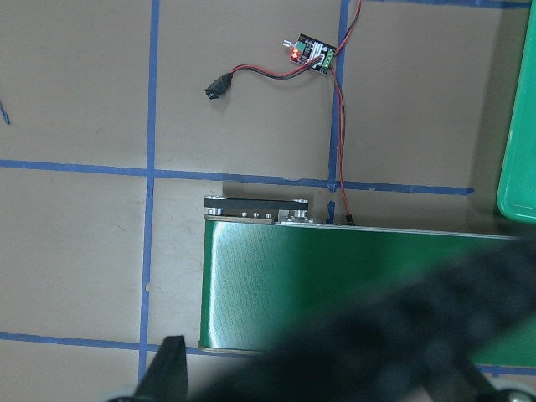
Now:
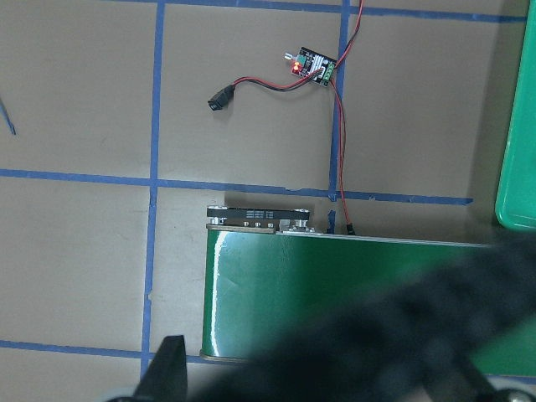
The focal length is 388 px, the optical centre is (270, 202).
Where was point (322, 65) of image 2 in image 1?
[322, 53]
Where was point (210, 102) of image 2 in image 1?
[207, 91]
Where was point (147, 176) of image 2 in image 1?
[144, 166]
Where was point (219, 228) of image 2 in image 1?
[217, 218]
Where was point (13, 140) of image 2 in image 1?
[8, 130]
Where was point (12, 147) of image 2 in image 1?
[7, 137]
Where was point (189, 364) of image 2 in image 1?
[188, 357]
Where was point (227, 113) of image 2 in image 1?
[224, 102]
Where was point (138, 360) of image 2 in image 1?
[136, 352]
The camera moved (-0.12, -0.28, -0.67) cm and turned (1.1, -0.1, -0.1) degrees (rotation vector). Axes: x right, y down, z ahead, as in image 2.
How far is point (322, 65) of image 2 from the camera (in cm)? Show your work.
Match in image 1: (322, 53)
Lens distortion: small
Corrected for the turn = (322, 53) rotated by (-1.1, 0.1, 0.1) degrees = (323, 62)
Shift in y = 62 − 65 = -3 px, too small to triangulate
Depth ≈ 49.9 cm
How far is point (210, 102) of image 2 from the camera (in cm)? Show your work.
Match in image 1: (207, 91)
Lens distortion: small
Corrected for the turn = (207, 91) rotated by (-1.1, 0.1, 0.1) degrees = (208, 99)
Shift in y = 99 − 102 = -3 px, too small to triangulate
Depth ≈ 49.4 cm
